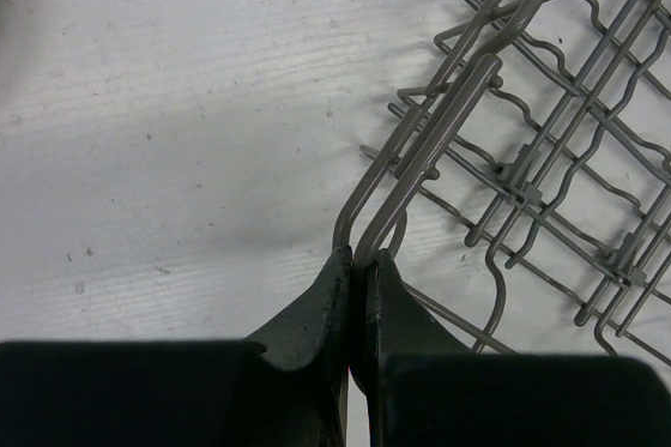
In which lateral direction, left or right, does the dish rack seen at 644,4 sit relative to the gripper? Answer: right
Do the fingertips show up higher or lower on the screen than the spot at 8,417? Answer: higher
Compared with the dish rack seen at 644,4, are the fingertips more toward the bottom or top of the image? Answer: bottom
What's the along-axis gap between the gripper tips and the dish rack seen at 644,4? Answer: about 5.7 inches
